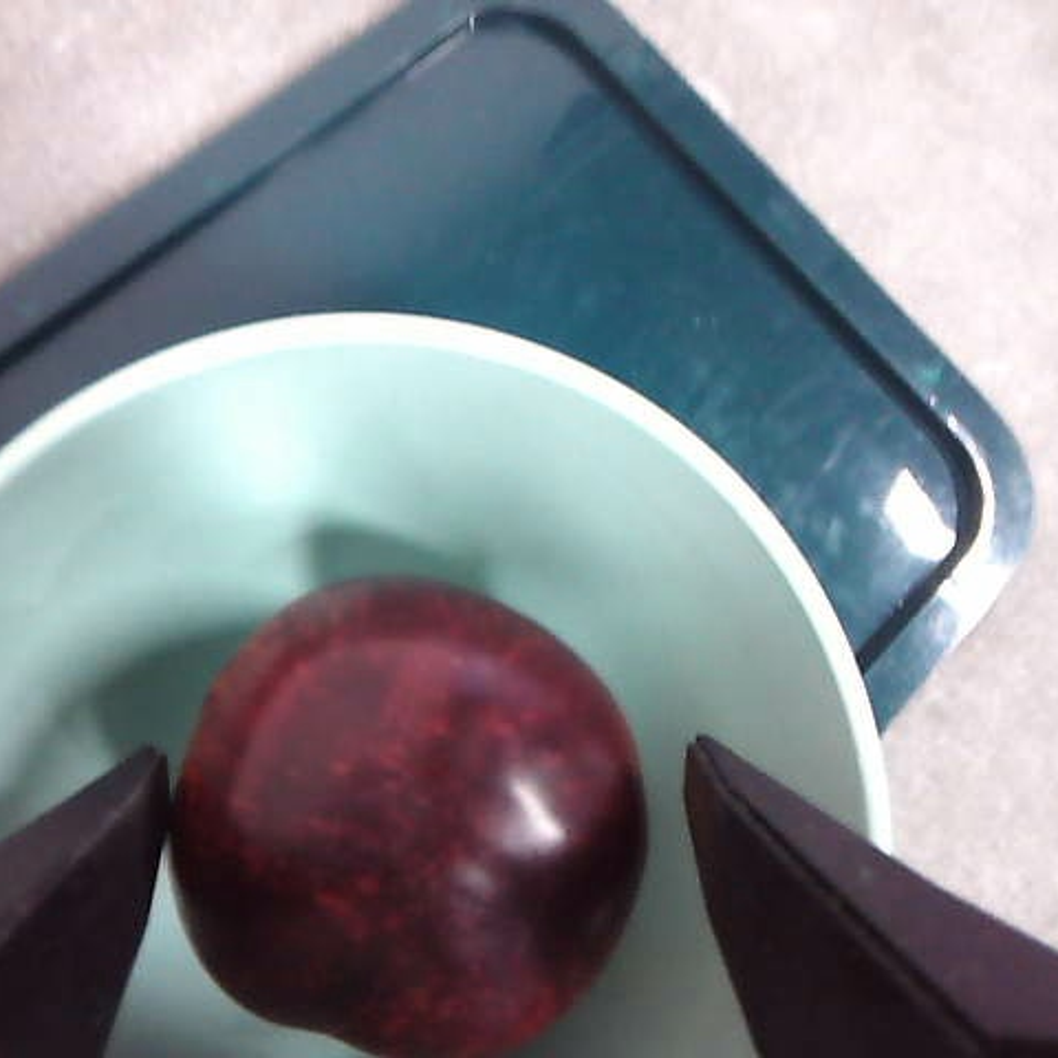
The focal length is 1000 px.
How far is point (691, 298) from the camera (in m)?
0.20
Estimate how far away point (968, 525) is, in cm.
20.3
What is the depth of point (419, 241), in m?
0.20
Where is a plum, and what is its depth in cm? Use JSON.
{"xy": [411, 805], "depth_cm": 10.2}
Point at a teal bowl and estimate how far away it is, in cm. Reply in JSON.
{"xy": [20, 574], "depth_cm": 12.5}
